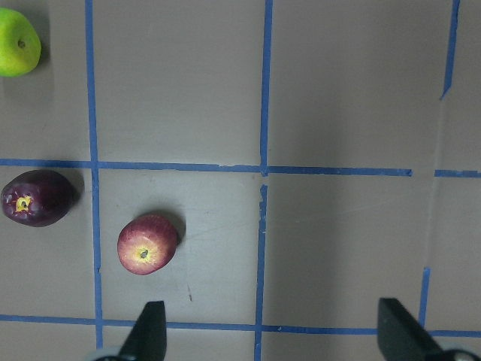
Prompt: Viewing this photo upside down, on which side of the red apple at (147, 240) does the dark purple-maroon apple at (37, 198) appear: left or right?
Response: right

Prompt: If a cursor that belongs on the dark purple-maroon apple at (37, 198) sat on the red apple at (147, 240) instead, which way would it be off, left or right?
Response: right

